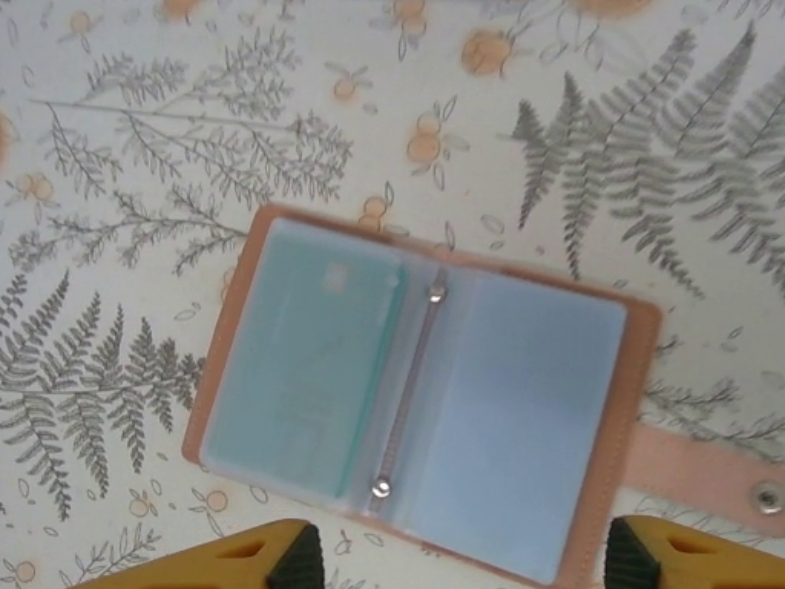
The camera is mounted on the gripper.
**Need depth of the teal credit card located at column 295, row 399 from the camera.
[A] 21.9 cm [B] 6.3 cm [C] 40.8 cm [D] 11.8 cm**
[A] 21.9 cm

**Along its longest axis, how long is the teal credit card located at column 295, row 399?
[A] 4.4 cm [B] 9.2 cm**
[B] 9.2 cm

